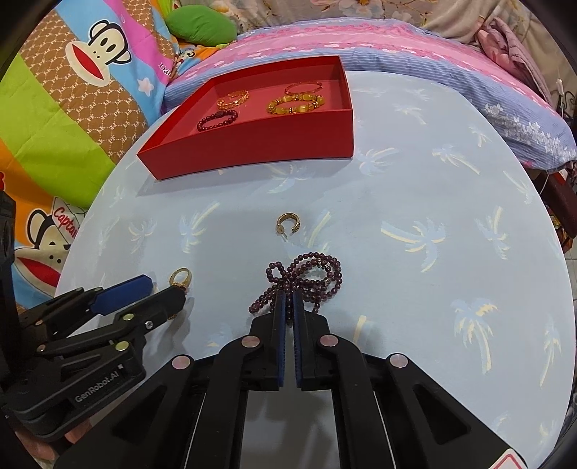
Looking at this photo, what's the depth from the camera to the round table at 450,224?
Maybe 5.6 in.
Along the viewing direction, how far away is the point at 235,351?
Looks like 2.8 in.
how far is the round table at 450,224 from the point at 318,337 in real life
My estimate is 5.4 in.
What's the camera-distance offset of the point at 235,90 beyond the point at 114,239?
Estimated 5.1 in.
